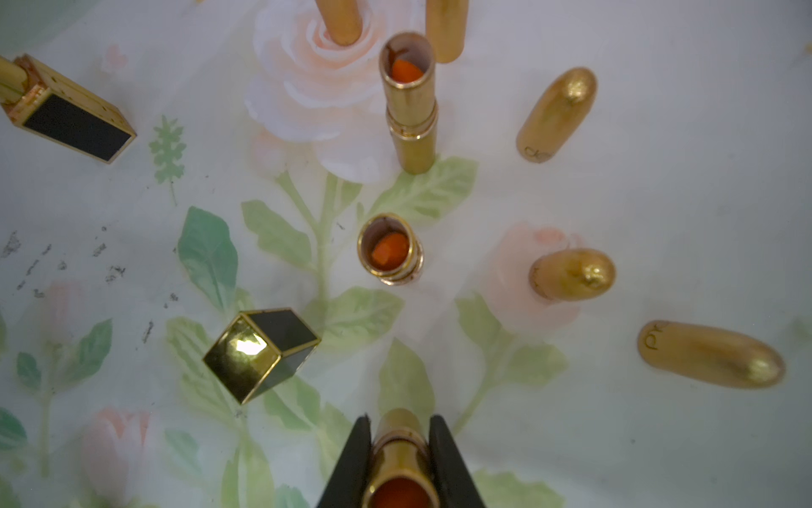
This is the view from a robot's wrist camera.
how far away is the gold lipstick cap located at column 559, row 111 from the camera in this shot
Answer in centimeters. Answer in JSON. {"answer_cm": 10.4}
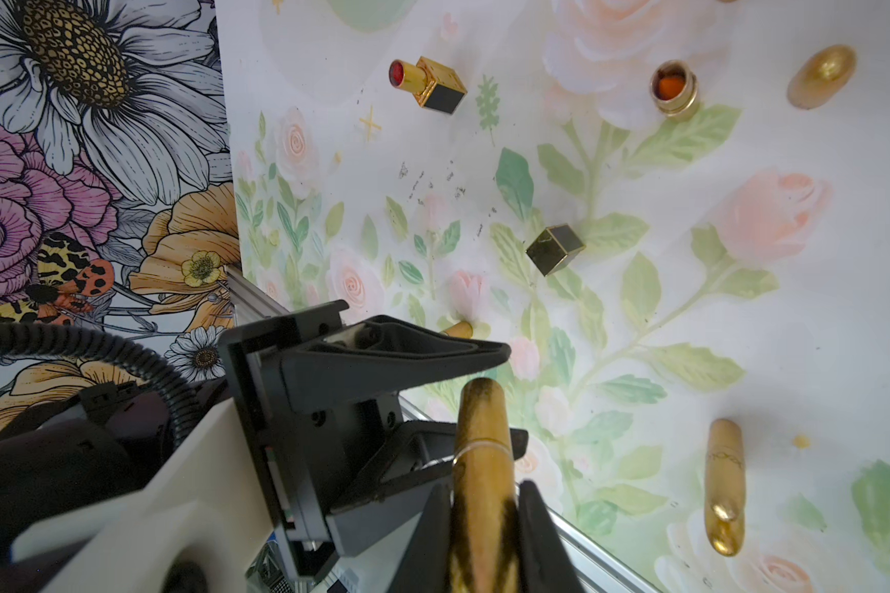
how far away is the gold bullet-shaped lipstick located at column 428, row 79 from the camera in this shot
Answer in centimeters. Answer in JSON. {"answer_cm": 25.3}
